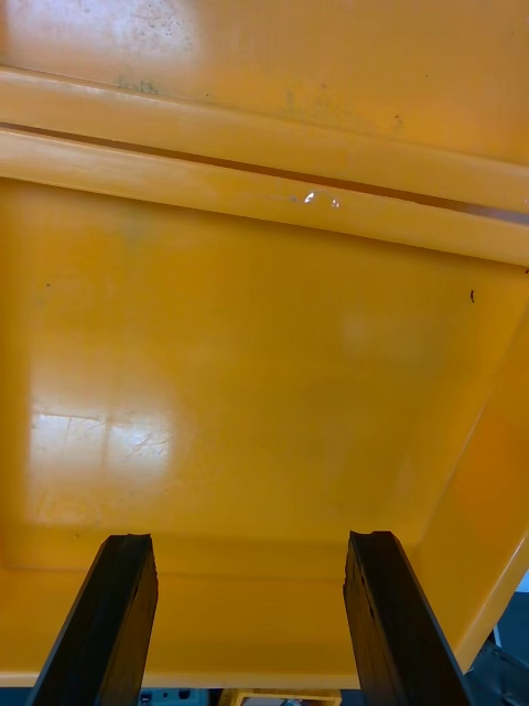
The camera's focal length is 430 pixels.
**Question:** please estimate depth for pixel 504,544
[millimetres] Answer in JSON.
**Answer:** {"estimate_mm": 250}

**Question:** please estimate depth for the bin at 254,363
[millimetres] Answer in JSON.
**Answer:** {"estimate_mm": 250}

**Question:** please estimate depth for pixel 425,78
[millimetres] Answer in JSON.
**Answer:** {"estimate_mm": 196}

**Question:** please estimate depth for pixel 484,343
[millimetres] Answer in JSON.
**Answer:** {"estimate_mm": 257}

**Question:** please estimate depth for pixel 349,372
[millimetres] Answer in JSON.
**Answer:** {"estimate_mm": 258}

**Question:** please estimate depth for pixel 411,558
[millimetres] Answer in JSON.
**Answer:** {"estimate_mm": 331}

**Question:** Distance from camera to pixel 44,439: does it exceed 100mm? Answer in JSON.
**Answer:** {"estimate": true}

